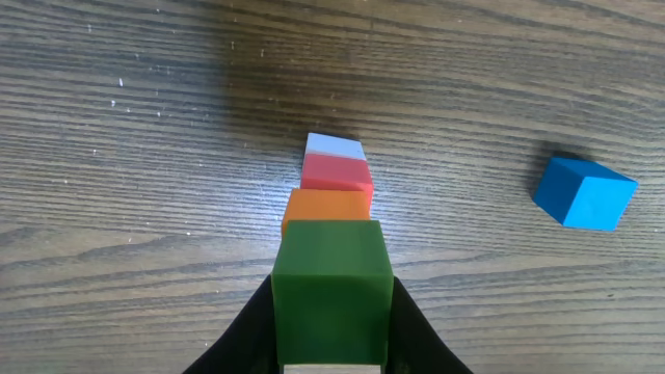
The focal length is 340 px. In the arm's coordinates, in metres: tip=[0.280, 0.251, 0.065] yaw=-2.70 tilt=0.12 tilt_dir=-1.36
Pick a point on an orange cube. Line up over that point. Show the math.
Orange cube: pixel (327, 204)
Where the gripper would land: (332, 295)
Error right in the picture ≈ -0.001 m
Error up in the picture ≈ 0.023 m
Picture right, in the arm's axes = (cos(yaw), sin(yaw)) = (cos(-2.70), sin(-2.70)) = (-0.904, -0.427)
Picture up, in the arm's axes = (-sin(yaw), cos(yaw)) = (0.427, -0.904)
Move = error right * picture right + error up * picture up = -0.001 * (-0.904, -0.427) + 0.023 * (0.427, -0.904) = (0.011, -0.020) m
New position = tip + move = (0.280, 0.251) + (0.011, -0.020) = (0.291, 0.231) m
Distance to move = sqrt(0.011^2 + (-0.020)^2) = 0.023 m
Lined up already (within 0.02 m)? 0.023 >= 0.02, so no
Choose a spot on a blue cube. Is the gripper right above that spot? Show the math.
Blue cube: pixel (584, 194)
Where the gripper would land: (332, 295)
Error right in the picture ≈ 0.115 m
Error up in the picture ≈ 0.009 m
Picture right, in the arm's axes = (cos(yaw), sin(yaw)) = (cos(-2.70), sin(-2.70)) = (-0.904, -0.427)
Picture up, in the arm's axes = (-sin(yaw), cos(yaw)) = (0.427, -0.904)
Move = error right * picture right + error up * picture up = 0.115 * (-0.904, -0.427) + 0.009 * (0.427, -0.904) = (-0.100, -0.057) m
New position = tip + move = (0.280, 0.251) + (-0.100, -0.057) = (0.180, 0.194) m
Distance to move = sqrt((-0.100)^2 + (-0.057)^2) = 0.115 m
Lined up (within 0.02 m)? 0.115 >= 0.02, so no
